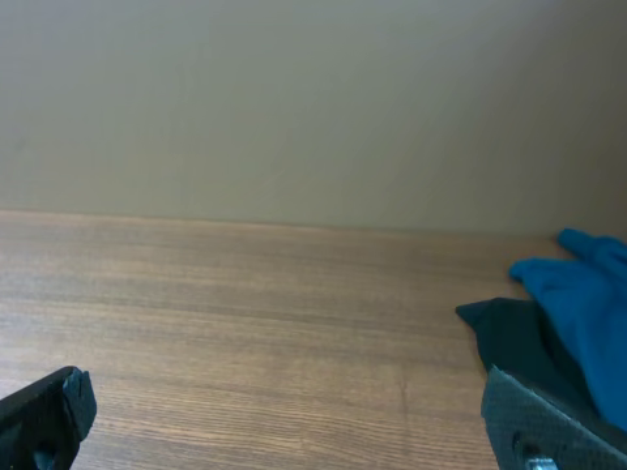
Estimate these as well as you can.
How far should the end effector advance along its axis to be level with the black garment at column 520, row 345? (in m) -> Looks like 0.224 metres.
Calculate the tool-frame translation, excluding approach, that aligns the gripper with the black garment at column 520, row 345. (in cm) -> The gripper should go 20.1 centimetres right and 17.1 centimetres down.
